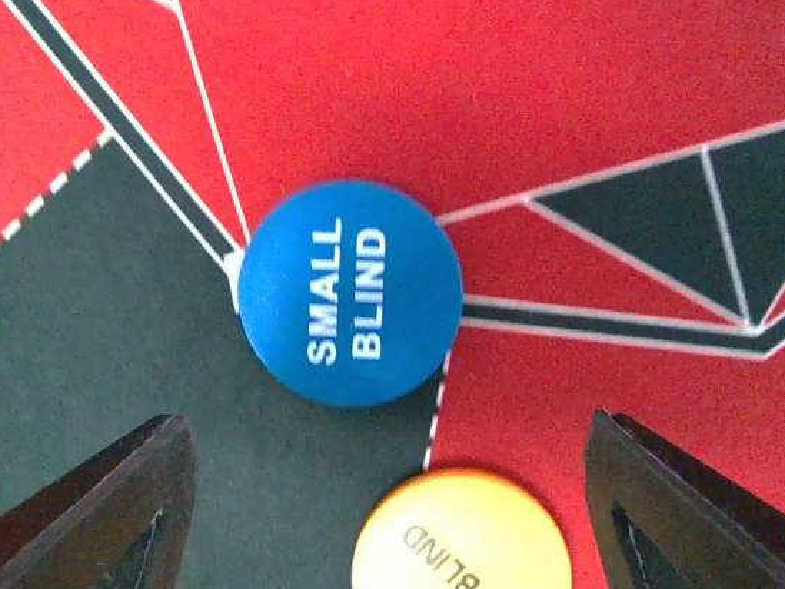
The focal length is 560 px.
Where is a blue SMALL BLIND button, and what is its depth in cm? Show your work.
Location: (351, 293)
Opposite edges: (238, 294), (462, 294)
Apparent size = 462 - 238 = 224 px
Real size ≈ 4.8 cm
Depth = focal length × real size / apparent size = 560 × 4.8 / 224 = 12.0 cm
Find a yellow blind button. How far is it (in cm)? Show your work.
Location: (462, 532)
Opposite edges: (362, 528), (559, 528)
Apparent size = 559 - 362 = 197 px
Real size ≈ 4.4 cm
Depth = focal length × real size / apparent size = 560 × 4.4 / 197 = 12.5 cm
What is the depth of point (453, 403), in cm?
12.4
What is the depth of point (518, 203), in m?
0.121
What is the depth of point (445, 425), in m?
0.125
